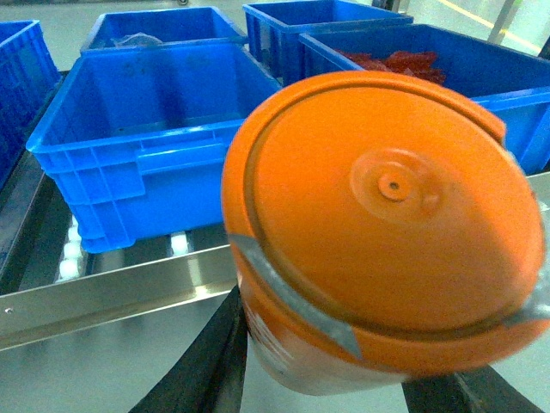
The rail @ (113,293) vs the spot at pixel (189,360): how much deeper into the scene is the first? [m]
0.368m.
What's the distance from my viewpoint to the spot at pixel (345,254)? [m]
0.064m.
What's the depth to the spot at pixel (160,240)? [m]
0.495m.
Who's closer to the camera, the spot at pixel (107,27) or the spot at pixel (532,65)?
The spot at pixel (532,65).
